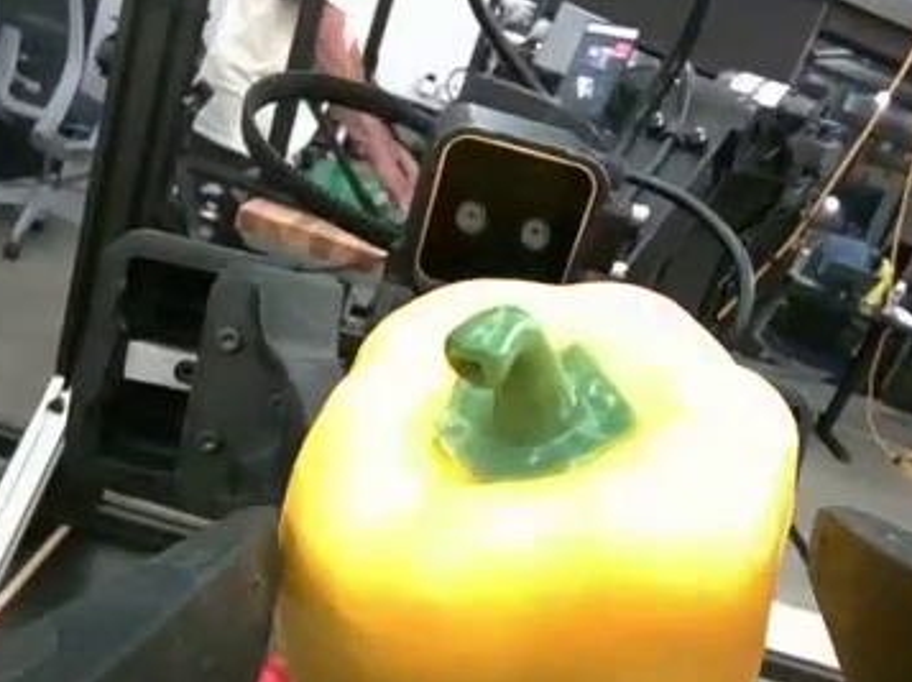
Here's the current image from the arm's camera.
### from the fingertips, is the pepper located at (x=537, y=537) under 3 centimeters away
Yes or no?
Yes

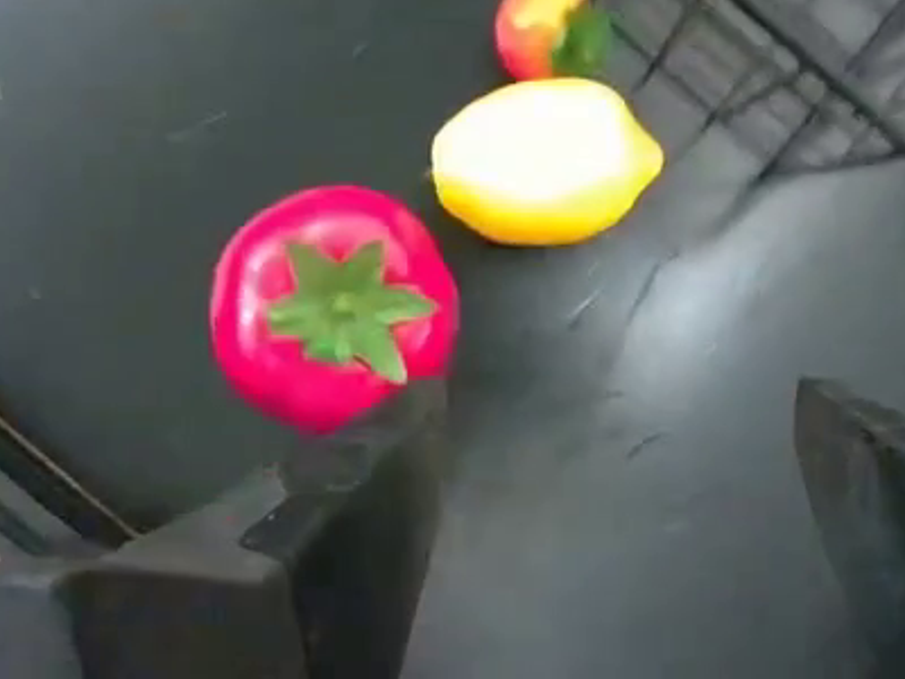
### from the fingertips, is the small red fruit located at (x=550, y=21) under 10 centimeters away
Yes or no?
No

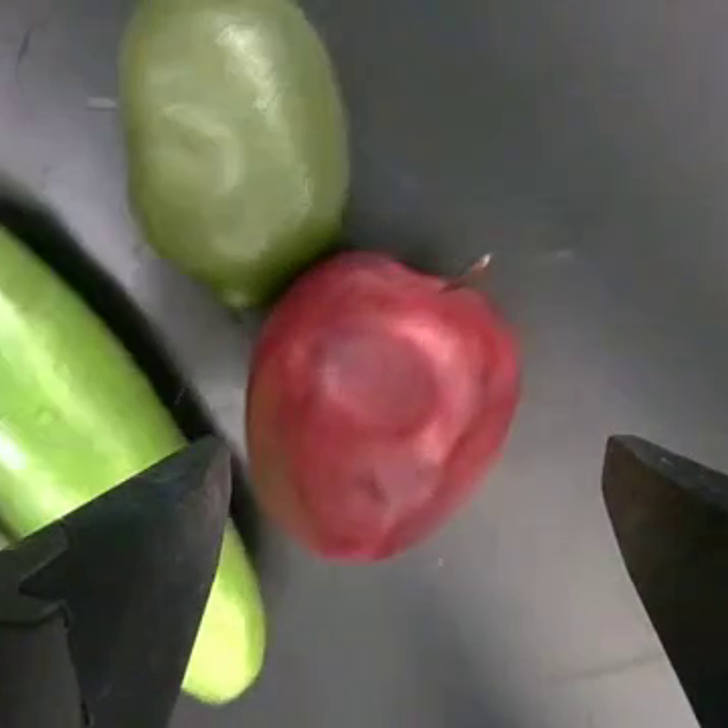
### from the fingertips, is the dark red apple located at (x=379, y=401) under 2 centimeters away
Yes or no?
No

